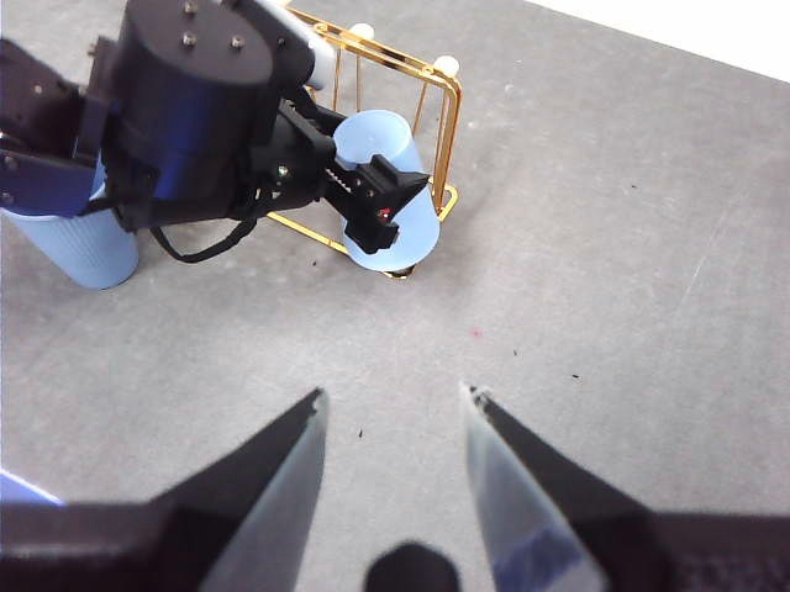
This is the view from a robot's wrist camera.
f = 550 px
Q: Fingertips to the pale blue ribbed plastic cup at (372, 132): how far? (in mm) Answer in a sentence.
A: The pale blue ribbed plastic cup at (372, 132) is located 289mm from the end effector's fingertips.
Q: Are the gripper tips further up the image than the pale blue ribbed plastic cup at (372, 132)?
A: No.
